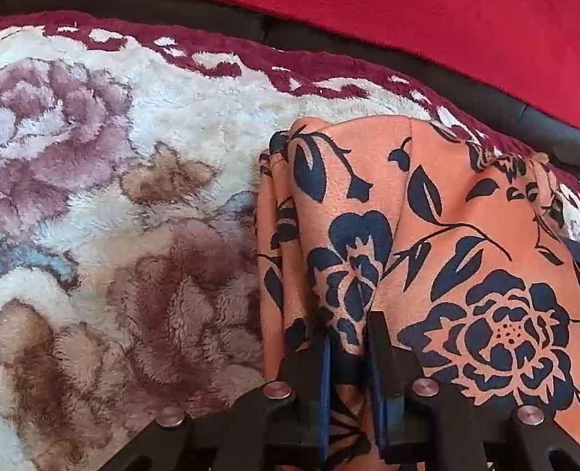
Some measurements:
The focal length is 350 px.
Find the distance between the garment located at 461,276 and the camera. 13.5 cm
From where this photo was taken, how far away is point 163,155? 19.2 cm
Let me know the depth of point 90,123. 18.3 cm
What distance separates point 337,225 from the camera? 12.8 cm
